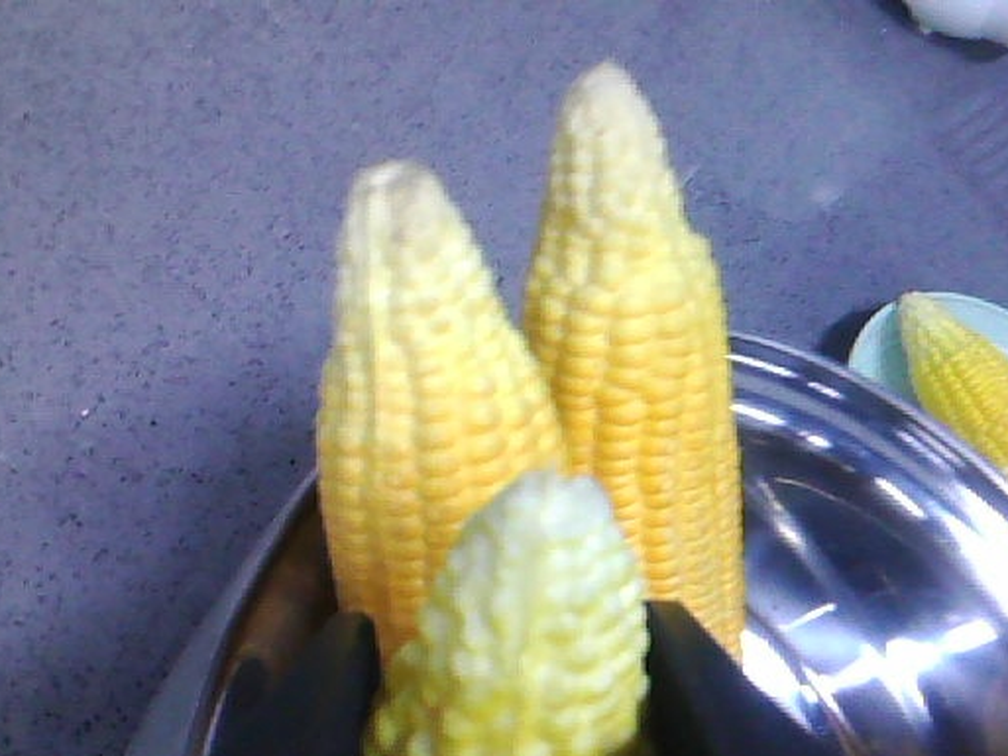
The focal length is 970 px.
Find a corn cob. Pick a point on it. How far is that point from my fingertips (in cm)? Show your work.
Where the fingertips would meet: at (505, 673), depth ≈ 12.0 cm
Corn cob: at (435, 401), depth ≈ 14.8 cm
Forward = object depth − fingertip depth = 14.8 − 12.0 = 2.8 cm
Right of the fingertips ≈ -1.1 cm
Down from the fingertips ≈ -3.5 cm
Distance = √(forward² + right² + down²) = √(2.8² + (-1.1)² + (-3.5)²) = 4.6 cm
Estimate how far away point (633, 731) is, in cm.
10.3
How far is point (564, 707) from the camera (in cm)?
9.7
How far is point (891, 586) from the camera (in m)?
0.269
